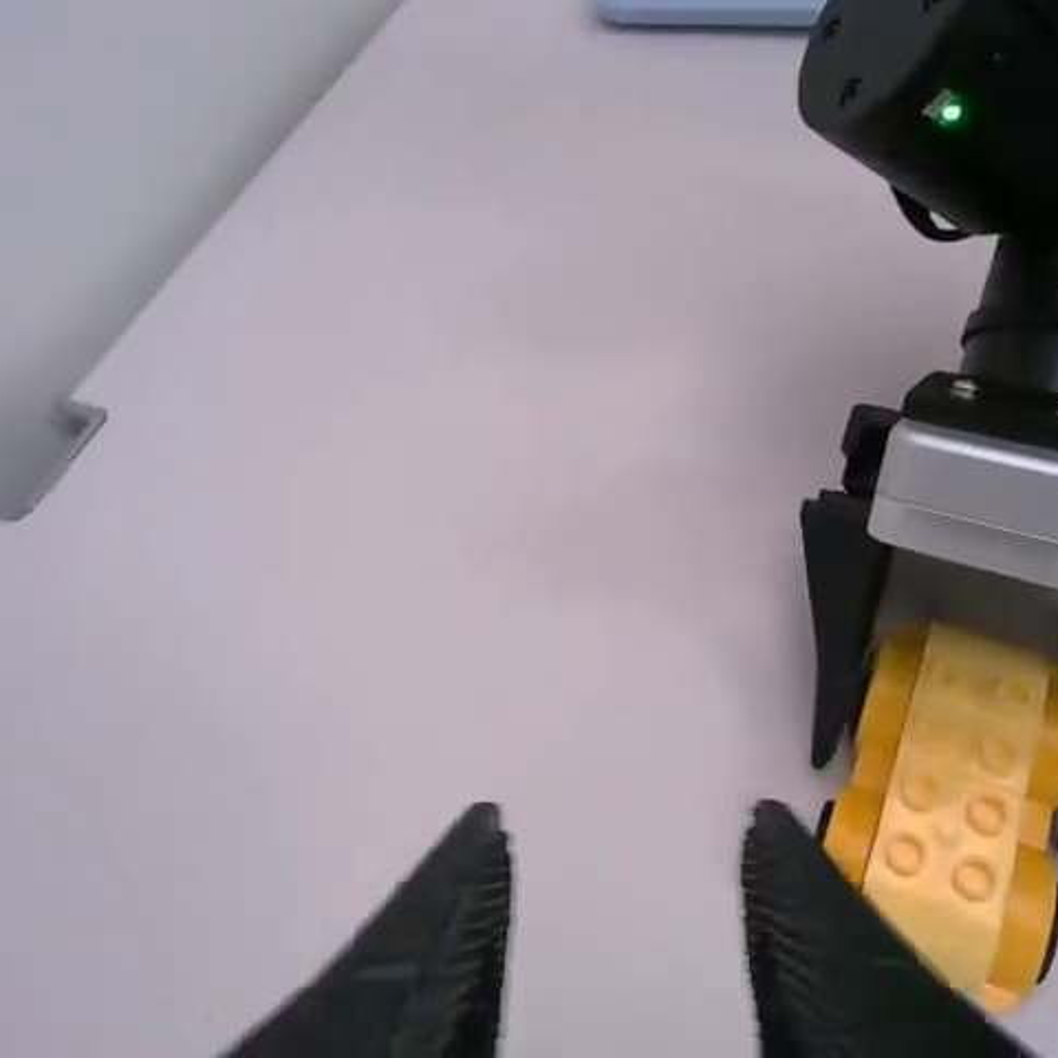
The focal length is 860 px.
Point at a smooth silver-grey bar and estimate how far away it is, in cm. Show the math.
Location: (992, 510)
Edge pixels: (979, 566), (1009, 442)
Span in the image = √((1009 − 979)² + (566 − 442)²) = 128 px
Real span ≈ 2.7 cm
Depth = focal length × real span ÷ span in the image = 860 × 2.7 ÷ 128 = 18.1 cm
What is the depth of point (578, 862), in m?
0.259
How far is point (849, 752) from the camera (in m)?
0.262
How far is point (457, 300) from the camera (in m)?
0.403
